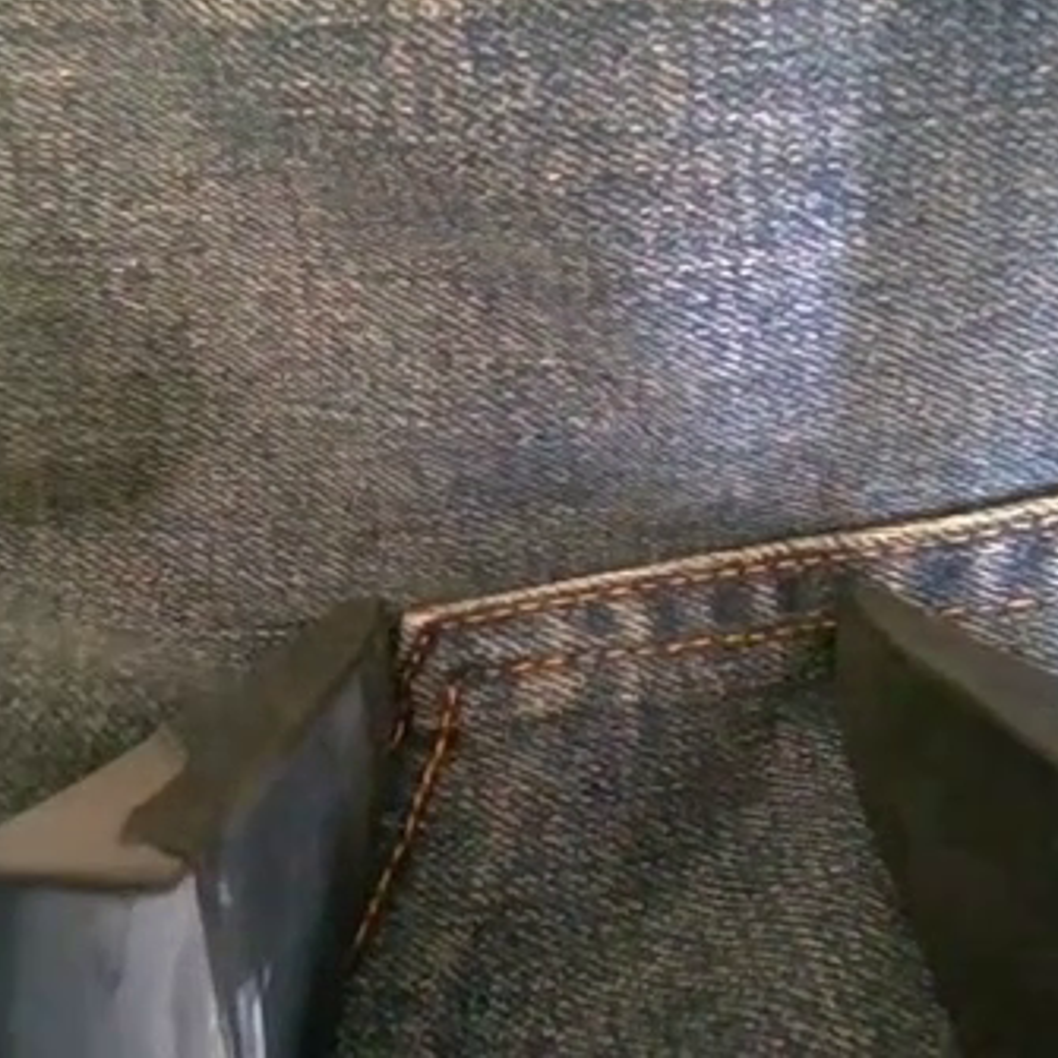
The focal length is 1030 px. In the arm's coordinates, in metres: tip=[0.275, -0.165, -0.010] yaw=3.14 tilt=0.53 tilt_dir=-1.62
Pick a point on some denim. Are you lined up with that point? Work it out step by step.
Denim: at (607, 664)
Where the gripper would land: (612, 668)
Gap right in the image: about -0.001 m
Gap up in the image: about 0.000 m
Image right, in the arm's axes = (cos(yaw), sin(yaw)) = (cos(3.14), sin(3.14)) = (-1.000, 0.002)
Image up, in the arm's axes = (-sin(yaw), cos(yaw)) = (-0.002, -1.000)
Move = gap right * image right + gap up * image up = -0.001 * (-1.000, 0.002) + 0.000 * (-0.002, -1.000) = (0.001, 0.000) m
Goal = tip + move = (0.275, -0.165) + (0.001, 0.000) = (0.276, -0.165) m
Distance to move = sqrt(0.001^2 + 0.000^2) = 0.001 m
Lined up (within 0.02 m)? 0.001 < 0.02, so yes
